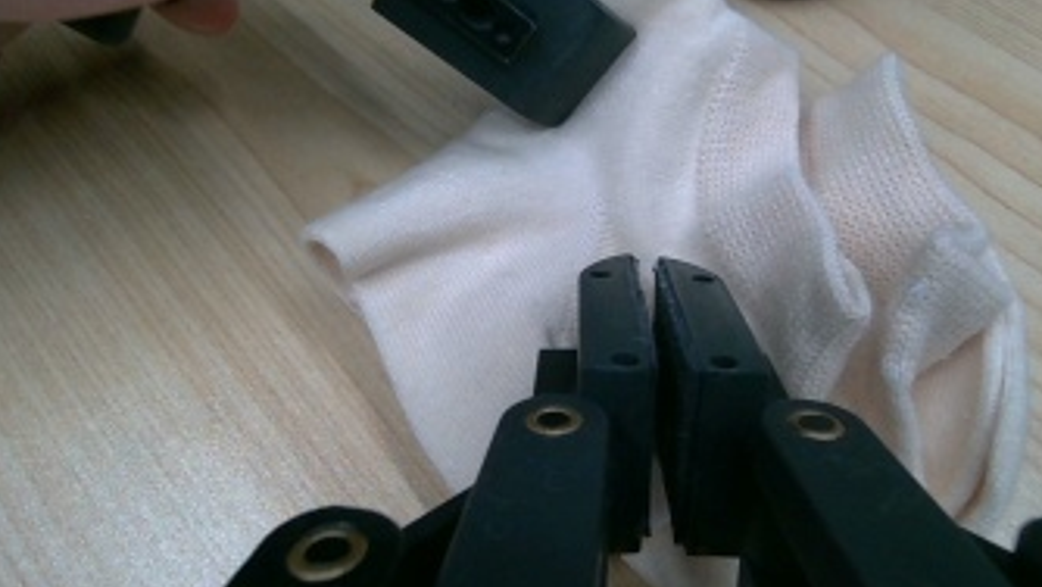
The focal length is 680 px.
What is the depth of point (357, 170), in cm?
13.6
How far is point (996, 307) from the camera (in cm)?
8.8
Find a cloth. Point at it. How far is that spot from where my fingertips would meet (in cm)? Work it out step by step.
Where the fingertips would meet: pixel (642, 332), depth ≈ 11.2 cm
Cloth: pixel (725, 176), depth ≈ 10.3 cm
Ahead = object depth - fingertip depth = 10.3 - 11.2 = -0.9 cm
Right of the fingertips ≈ 1.2 cm
Down from the fingertips ≈ -2.4 cm
Distance = √(ahead² + right² + down²) = √((-0.9)² + 1.2² + (-2.4)²) = 2.8 cm
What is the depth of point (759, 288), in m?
0.095
